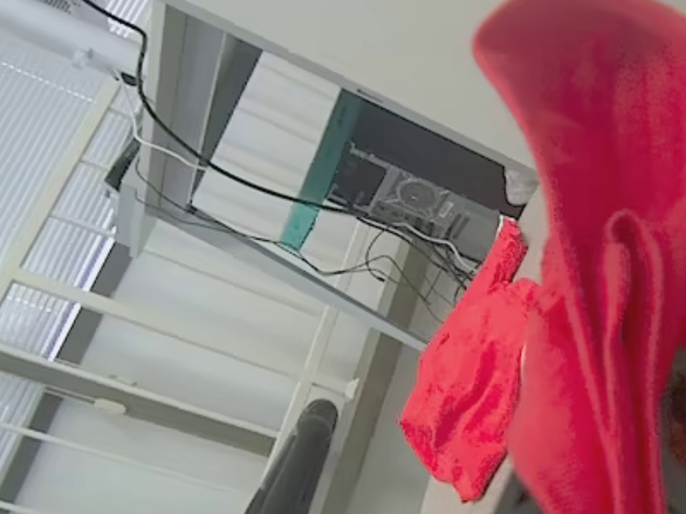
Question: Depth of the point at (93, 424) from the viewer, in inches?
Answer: 100.6 inches

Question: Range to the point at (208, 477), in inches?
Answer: 100.7 inches

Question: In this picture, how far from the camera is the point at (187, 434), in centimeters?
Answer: 257.7 centimeters

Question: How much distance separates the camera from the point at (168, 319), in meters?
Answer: 2.638 meters

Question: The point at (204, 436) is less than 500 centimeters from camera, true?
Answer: Yes

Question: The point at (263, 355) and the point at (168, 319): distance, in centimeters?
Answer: 26.8 centimeters

